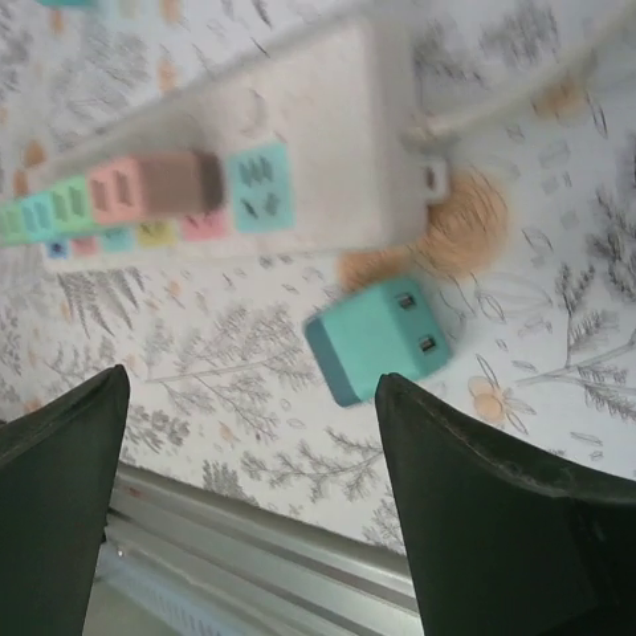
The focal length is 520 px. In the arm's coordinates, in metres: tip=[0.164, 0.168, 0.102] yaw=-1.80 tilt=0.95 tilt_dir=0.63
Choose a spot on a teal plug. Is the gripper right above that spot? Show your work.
Teal plug: at (382, 331)
Where the gripper would land: (386, 329)
Offset right in the image ≈ -0.002 m
Offset up in the image ≈ -0.001 m
Image right, in the arm's axes = (cos(yaw), sin(yaw)) = (cos(-1.80), sin(-1.80)) = (-0.227, -0.974)
Image up, in the arm's axes = (-sin(yaw), cos(yaw)) = (0.974, -0.227)
Move = offset right × image right + offset up × image up = -0.002 × (-0.227, -0.974) + (-0.001) × (0.974, -0.227) = (-0.001, 0.002) m
Goal = tip + move = (0.164, 0.168) + (-0.001, 0.002) = (0.163, 0.170) m
Length of the move = √((-0.001)² + 0.002²) = 0.002 m
Lined up (within 0.02 m)? 0.002 < 0.02, so yes
